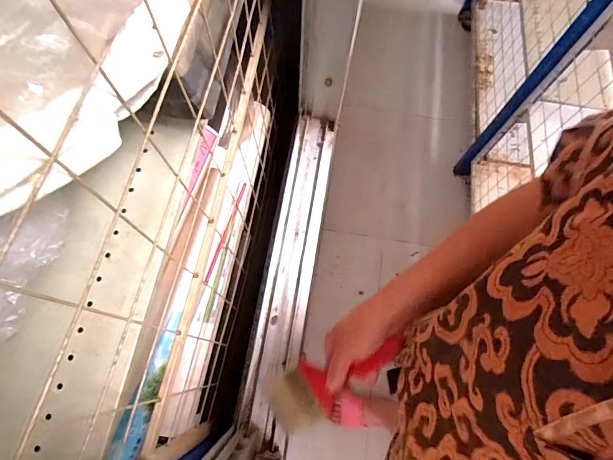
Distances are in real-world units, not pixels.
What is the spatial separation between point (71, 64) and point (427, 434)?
0.327 meters

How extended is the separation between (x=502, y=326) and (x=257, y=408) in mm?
394

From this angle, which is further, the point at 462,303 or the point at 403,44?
the point at 403,44

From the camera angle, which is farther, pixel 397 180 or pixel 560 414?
pixel 397 180

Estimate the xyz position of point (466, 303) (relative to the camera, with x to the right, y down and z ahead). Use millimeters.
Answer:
(115, 53, 260)

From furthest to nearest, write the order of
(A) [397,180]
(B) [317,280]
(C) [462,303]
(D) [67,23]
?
1. (A) [397,180]
2. (B) [317,280]
3. (C) [462,303]
4. (D) [67,23]

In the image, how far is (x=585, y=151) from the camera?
29.2 cm

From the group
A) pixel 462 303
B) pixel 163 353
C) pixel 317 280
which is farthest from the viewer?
pixel 317 280

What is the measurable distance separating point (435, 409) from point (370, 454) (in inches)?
38.60

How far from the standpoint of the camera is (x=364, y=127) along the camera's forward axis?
151.9cm

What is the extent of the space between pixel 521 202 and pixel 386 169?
4.225 feet

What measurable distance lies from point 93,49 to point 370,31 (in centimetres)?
170.9

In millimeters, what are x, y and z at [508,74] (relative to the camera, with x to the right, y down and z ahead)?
(661, -510, 1190)

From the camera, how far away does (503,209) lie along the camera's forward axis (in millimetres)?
356

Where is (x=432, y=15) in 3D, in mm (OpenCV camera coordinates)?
(598, -1022, 1728)

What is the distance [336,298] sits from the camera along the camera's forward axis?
4.095ft

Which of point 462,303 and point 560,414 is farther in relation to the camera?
point 462,303

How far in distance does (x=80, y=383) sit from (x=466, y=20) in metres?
1.923

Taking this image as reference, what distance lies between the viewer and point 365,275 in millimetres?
1307

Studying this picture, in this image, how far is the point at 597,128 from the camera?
292mm

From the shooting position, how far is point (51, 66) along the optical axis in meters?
0.167

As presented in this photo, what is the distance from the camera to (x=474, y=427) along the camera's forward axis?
0.759 ft

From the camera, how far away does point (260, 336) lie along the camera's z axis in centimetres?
53.1
